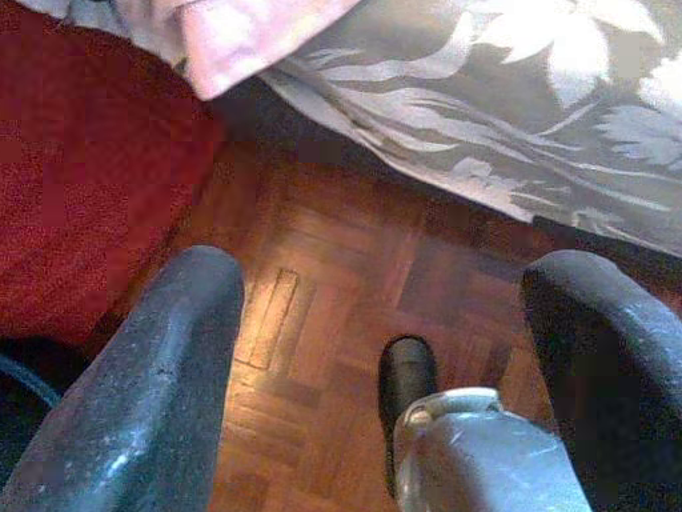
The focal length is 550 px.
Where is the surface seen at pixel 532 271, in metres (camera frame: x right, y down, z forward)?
(0.036, 0.003, 0.101)

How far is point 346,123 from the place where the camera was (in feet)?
1.351

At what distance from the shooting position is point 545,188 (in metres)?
0.411

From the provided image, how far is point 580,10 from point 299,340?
500 mm

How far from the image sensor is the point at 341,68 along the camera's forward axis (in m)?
0.322

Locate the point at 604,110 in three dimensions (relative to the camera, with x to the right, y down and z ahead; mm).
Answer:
(140, -78, 280)

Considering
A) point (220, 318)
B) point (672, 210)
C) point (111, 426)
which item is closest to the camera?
point (111, 426)

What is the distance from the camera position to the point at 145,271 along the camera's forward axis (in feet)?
2.131

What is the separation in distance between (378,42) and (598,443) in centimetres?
25.7

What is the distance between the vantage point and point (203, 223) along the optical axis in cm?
68.0

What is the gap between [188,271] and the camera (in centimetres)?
8.6

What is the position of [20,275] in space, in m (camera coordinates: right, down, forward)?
(-0.270, 0.016, 0.450)

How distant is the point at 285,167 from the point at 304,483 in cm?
39.0

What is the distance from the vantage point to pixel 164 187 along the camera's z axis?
0.571 metres

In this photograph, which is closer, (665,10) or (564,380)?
(564,380)

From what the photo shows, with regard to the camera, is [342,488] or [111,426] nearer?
[111,426]

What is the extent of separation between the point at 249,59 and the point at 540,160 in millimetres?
211

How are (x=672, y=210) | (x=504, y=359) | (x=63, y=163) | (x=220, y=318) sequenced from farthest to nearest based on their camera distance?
(x=504, y=359)
(x=63, y=163)
(x=672, y=210)
(x=220, y=318)

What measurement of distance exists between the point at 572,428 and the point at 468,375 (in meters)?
0.578

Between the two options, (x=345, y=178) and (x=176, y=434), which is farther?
(x=345, y=178)

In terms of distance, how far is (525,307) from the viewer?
0.105 meters

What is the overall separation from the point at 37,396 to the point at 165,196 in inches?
9.10

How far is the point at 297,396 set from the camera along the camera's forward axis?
2.177 ft
